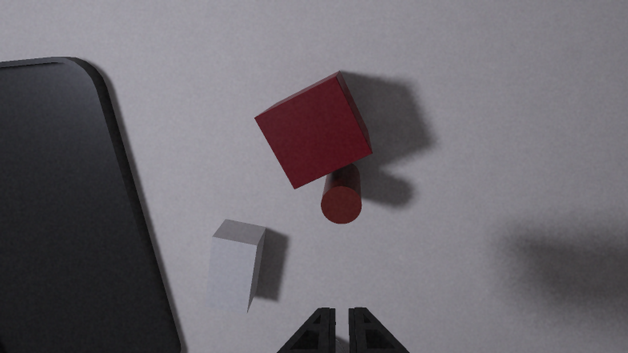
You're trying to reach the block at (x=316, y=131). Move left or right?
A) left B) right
A) left
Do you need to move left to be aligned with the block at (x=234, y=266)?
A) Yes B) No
A) Yes
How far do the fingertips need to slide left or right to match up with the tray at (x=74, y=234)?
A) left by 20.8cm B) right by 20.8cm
A) left by 20.8cm
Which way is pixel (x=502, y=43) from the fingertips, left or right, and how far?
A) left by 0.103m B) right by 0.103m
B) right by 0.103m
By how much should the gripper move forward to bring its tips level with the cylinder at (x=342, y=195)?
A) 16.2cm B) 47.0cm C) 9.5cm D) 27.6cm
C) 9.5cm
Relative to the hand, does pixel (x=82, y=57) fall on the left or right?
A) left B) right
A) left
